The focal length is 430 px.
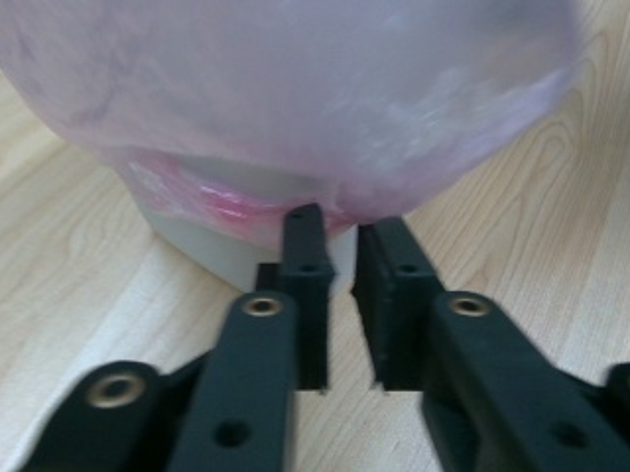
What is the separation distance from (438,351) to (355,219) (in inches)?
1.65

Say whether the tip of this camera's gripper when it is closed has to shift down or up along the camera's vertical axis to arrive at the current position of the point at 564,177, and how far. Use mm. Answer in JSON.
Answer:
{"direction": "up", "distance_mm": 36}

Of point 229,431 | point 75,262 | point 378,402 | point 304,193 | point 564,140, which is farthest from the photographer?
point 564,140

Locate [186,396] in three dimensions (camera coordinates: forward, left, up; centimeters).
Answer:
(6.7, 2.1, -2.6)

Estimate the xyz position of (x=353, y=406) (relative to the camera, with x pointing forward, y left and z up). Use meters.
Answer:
(0.153, -0.014, -0.061)

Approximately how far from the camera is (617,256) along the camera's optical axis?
0.20 metres

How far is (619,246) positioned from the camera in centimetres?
19.8

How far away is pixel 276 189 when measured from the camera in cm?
10.0

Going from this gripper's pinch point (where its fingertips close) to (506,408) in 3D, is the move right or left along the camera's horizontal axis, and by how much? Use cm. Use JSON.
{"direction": "right", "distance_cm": 1.6}

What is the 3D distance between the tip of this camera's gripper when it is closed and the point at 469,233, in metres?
0.11

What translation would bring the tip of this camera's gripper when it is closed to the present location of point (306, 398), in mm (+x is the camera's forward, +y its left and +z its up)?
(41, 11, -52)

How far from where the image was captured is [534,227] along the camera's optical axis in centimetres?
20.3

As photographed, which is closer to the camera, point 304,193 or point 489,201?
point 304,193

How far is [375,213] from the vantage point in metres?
0.10

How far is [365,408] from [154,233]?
0.12 m

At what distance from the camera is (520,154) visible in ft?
0.76

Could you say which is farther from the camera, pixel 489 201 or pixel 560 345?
pixel 489 201

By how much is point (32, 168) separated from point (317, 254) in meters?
0.20

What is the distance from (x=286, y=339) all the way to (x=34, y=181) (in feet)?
0.66

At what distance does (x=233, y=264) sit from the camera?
0.16 m

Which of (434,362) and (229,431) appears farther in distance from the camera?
(434,362)

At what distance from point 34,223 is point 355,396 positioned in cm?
16.3

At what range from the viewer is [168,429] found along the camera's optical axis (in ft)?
0.20

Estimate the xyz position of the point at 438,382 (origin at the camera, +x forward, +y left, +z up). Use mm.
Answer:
(75, -22, -26)

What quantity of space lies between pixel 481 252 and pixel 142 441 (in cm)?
17.1

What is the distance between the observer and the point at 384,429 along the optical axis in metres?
0.15

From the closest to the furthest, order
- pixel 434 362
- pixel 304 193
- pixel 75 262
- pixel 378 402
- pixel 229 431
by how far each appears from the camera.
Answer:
pixel 229 431
pixel 434 362
pixel 304 193
pixel 378 402
pixel 75 262
